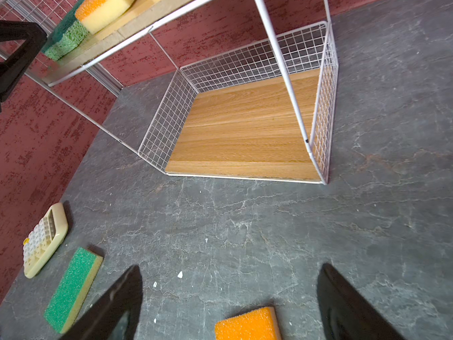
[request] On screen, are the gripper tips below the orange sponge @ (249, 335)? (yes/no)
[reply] no
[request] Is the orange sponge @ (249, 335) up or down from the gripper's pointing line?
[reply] down
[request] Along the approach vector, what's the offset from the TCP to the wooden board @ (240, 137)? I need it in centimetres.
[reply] 29 centimetres
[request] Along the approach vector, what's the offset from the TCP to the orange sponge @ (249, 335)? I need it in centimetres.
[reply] 7 centimetres
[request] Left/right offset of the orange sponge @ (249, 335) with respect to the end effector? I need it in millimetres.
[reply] right: 25 millimetres
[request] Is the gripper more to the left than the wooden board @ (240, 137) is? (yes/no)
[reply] yes
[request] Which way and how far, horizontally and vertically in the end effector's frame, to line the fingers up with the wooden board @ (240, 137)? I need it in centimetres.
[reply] right: 3 centimetres / down: 7 centimetres
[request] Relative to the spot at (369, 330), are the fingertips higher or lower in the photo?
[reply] higher
